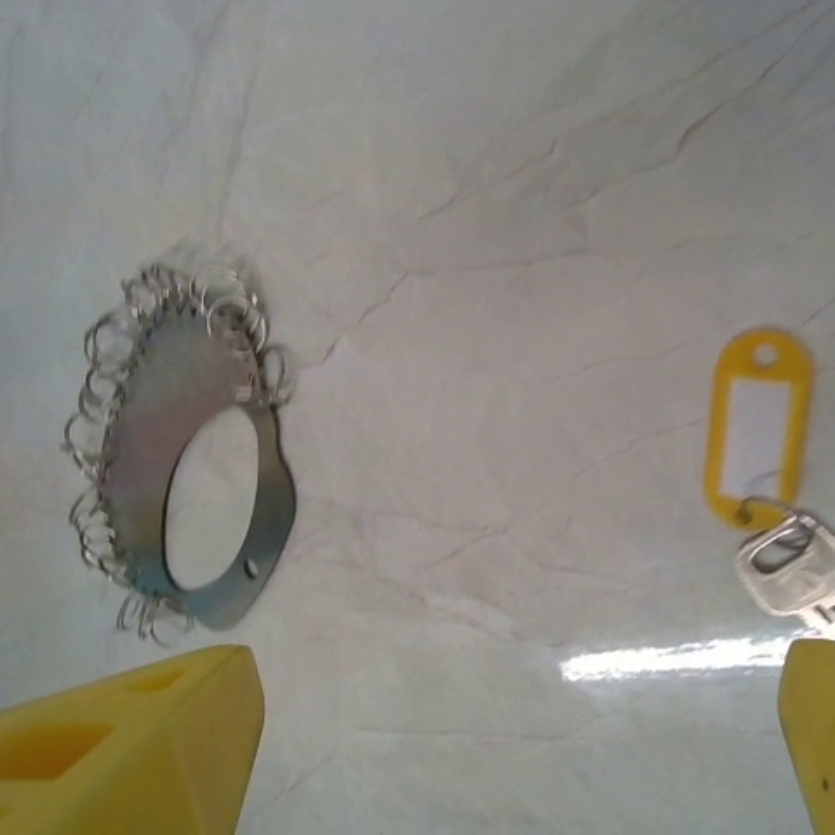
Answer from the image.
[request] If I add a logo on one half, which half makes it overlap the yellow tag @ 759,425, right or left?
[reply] right
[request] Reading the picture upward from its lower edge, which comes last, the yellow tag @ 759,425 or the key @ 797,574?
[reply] the yellow tag
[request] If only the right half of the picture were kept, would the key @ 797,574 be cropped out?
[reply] no
